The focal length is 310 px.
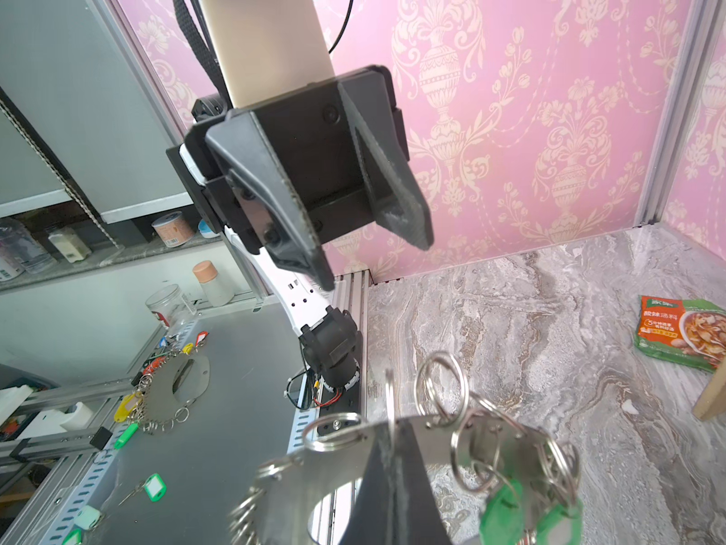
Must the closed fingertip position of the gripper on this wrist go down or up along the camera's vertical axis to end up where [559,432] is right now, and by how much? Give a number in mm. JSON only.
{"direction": "down", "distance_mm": 163}

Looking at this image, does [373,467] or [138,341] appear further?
[138,341]

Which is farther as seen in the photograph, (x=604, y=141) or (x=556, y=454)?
(x=604, y=141)

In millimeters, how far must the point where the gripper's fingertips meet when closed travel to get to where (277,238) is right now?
97

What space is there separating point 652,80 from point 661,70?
0.020 metres

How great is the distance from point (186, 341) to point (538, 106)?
0.960 metres

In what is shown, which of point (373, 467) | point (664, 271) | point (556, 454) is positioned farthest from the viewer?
point (664, 271)

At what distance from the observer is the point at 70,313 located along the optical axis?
104.7 cm

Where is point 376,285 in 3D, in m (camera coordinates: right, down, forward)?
(0.040, 0.030, 0.779)

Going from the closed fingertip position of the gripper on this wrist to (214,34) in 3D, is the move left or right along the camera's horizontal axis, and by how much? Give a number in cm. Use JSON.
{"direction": "left", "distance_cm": 6.8}

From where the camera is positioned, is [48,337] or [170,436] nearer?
[170,436]

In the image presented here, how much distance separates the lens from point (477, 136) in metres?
0.636

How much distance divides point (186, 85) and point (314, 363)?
0.557 metres

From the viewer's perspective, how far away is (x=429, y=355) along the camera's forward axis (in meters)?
0.571

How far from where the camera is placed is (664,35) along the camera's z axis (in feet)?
1.691

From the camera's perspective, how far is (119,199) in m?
0.810

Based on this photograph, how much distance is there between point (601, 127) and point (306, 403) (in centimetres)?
80.9

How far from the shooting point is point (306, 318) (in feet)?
1.607

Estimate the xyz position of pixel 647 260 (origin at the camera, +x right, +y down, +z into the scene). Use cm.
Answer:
(60.0, -2.3, 58.6)

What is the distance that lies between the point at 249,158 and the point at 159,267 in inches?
38.29

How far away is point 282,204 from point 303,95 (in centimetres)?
6.2

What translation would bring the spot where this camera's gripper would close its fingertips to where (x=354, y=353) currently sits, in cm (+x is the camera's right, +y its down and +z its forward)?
(-2.1, 9.9, 51.2)

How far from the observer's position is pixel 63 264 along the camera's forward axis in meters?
1.000

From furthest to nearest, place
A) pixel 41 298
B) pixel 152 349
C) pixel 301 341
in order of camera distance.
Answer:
pixel 41 298 → pixel 152 349 → pixel 301 341

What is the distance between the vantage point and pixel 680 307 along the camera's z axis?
1.550 feet

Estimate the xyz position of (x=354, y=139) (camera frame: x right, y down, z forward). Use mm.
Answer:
(-3, -60, 148)

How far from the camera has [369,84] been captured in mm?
134
